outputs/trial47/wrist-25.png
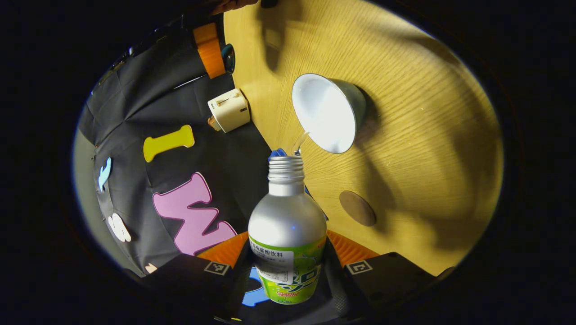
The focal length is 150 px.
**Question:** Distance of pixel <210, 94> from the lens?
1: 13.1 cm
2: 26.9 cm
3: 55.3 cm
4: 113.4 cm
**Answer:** 3

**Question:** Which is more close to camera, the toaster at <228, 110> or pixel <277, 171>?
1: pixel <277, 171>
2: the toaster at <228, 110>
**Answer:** 1

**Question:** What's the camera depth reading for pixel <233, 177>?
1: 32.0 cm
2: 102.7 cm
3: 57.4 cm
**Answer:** 3

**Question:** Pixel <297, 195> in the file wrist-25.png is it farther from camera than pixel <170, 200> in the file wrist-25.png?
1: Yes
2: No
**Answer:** 2

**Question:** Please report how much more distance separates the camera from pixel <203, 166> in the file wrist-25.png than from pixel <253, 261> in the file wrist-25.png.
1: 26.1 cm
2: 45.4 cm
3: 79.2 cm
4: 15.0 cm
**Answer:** 2

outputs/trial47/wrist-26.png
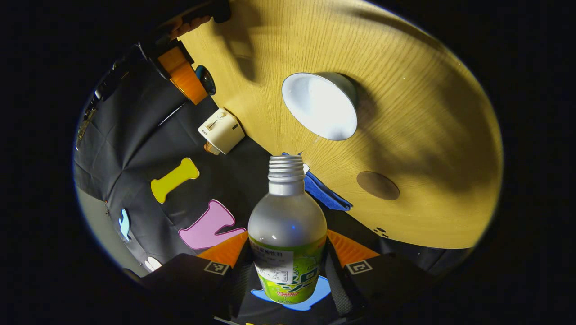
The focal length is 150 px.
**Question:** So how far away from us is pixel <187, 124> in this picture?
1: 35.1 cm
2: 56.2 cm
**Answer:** 2

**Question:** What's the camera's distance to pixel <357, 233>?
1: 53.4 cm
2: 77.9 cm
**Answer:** 1

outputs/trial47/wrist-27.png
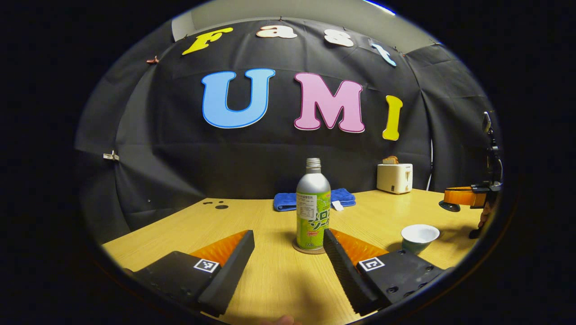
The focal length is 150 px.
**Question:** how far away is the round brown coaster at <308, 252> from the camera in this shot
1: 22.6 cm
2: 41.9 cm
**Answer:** 1

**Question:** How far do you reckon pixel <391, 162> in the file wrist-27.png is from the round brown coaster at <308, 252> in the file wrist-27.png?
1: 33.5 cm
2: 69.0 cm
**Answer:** 2

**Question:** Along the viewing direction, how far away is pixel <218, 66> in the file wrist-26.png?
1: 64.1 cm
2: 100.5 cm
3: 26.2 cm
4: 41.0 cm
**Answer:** 3

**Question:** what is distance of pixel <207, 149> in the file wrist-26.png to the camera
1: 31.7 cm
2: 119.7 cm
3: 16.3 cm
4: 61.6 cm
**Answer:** 4

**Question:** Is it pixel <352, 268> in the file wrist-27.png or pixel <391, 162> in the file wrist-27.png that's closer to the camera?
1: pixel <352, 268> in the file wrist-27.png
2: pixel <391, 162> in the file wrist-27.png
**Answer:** 1

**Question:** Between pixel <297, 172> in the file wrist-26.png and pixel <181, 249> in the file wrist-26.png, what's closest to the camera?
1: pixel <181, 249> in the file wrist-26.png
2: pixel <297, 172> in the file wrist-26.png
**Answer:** 2

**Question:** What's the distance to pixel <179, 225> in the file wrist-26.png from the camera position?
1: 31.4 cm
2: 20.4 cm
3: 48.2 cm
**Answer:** 3

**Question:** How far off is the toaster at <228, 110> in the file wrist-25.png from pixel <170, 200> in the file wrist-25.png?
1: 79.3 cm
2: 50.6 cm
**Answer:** 2

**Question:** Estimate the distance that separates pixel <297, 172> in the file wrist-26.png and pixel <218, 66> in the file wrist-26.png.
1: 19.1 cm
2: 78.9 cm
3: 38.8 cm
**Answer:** 3

